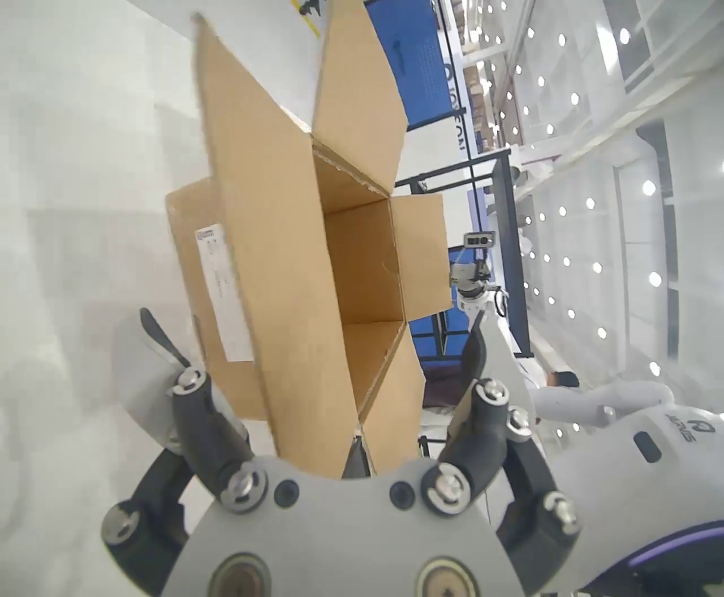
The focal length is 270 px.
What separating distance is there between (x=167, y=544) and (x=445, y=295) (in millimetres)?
544

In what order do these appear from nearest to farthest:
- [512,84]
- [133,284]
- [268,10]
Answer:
[133,284]
[268,10]
[512,84]

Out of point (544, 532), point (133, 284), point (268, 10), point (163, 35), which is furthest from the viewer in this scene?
point (268, 10)

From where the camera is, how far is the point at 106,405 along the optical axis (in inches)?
7.30

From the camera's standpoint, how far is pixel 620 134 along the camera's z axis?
405.8 centimetres

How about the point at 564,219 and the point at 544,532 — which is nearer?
the point at 544,532

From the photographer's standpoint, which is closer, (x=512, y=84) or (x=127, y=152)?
(x=127, y=152)

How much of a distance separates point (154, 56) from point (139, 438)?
0.360 meters

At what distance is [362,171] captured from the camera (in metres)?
0.289

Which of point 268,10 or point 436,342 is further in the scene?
point 268,10

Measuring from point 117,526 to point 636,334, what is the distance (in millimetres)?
6063

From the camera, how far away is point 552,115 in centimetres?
463.0

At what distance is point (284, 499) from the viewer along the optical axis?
57 mm

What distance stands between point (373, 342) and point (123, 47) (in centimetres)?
42.4

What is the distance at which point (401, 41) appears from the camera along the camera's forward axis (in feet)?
8.874

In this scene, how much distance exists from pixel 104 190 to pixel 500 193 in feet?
3.947

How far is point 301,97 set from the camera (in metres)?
1.920

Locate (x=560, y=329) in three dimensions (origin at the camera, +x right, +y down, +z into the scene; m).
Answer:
(4.335, 0.529, 5.312)

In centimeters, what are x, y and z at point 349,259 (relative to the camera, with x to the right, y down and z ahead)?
(0.6, -8.4, 51.8)

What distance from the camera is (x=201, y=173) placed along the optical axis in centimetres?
29.8

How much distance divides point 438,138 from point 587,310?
4375 mm

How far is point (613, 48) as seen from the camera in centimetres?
328.9

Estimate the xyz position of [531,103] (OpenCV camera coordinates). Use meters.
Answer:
(3.443, -3.693, 4.720)
